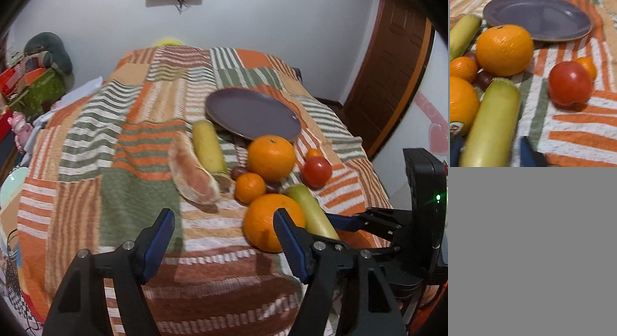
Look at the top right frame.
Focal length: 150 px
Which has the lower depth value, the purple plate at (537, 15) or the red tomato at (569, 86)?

The red tomato.

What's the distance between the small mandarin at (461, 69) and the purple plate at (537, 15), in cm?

18.5 cm.

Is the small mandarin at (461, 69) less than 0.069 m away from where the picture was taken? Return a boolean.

False

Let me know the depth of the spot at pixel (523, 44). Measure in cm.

15.3 cm.

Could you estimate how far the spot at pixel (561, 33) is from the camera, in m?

0.221 m.

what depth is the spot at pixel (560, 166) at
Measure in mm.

112 mm.

